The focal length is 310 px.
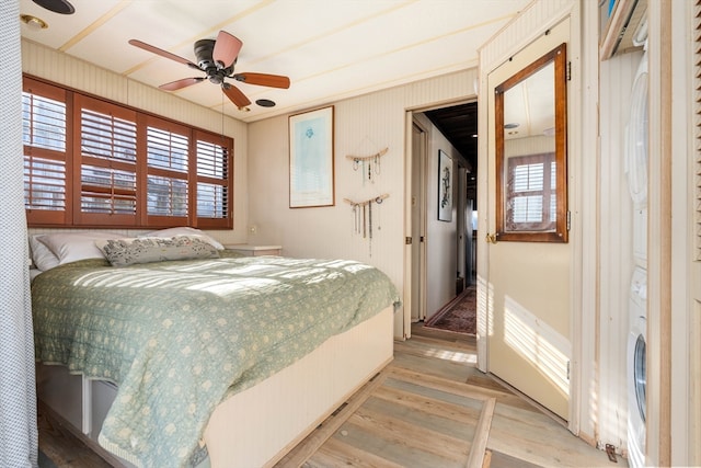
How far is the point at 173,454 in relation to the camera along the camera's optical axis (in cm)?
100

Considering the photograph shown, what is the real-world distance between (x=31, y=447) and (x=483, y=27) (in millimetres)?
3504

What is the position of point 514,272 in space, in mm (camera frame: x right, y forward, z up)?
(1121, 2137, -262)

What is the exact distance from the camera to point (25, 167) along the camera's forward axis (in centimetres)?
240

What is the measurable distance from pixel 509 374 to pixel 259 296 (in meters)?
1.85

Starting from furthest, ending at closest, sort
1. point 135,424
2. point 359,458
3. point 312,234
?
point 312,234 → point 359,458 → point 135,424

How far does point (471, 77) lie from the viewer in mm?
2881

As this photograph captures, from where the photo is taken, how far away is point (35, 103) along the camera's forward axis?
8.06ft

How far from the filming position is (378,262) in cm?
333

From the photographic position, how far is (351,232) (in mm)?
3498

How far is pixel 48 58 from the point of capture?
256 centimetres

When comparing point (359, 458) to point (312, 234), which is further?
point (312, 234)

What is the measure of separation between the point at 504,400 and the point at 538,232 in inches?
43.7

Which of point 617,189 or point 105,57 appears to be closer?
point 617,189

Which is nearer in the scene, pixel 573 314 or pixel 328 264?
pixel 573 314

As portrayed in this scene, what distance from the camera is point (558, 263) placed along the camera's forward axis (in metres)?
1.82

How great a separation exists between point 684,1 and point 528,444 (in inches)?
72.5

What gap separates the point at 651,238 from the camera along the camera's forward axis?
2.80 feet

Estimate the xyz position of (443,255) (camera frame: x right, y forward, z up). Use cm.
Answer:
(139, 468, -33)

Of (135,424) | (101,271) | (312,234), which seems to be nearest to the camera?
(135,424)

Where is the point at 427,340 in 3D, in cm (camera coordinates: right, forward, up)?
(80, 323, -110)

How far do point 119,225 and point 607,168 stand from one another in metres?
3.77

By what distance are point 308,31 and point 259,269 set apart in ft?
5.85
